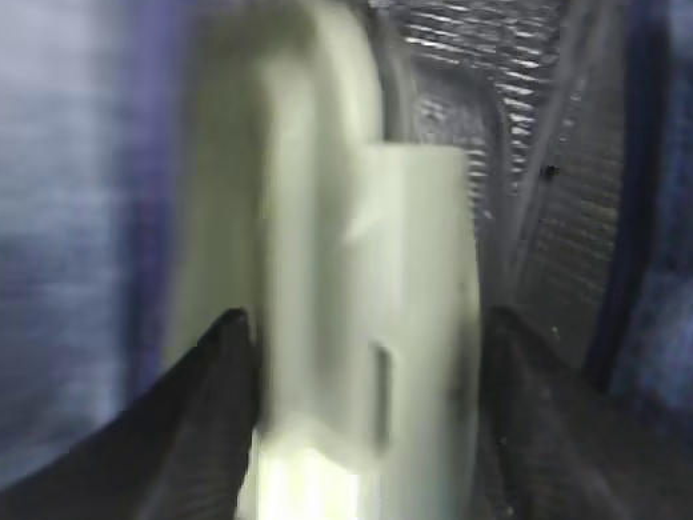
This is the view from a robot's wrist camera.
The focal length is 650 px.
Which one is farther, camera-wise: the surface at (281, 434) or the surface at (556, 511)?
The surface at (281, 434), by depth.
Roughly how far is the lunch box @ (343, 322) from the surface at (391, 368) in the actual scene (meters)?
Close to 0.010 m.
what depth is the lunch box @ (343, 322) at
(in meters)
I'd say 0.098 m.
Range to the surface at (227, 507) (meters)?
0.100 m from the camera.
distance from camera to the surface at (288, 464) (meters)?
Approximately 0.110 m.
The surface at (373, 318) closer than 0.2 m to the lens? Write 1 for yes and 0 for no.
1
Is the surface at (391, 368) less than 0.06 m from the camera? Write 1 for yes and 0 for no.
0
